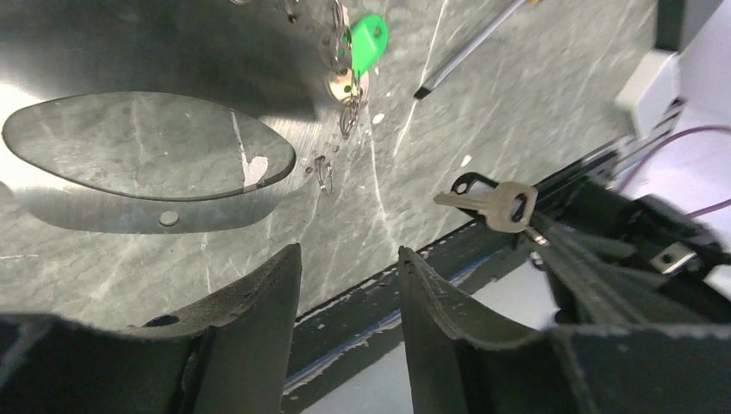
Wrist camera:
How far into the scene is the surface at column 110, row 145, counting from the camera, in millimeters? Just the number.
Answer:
151
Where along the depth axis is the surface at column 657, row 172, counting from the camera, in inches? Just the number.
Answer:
24.8
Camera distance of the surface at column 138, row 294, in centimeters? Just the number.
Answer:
19.1
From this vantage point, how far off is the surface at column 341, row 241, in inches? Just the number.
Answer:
10.3
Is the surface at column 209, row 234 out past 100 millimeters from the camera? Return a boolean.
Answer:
True
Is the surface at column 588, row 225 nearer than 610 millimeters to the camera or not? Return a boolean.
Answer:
True
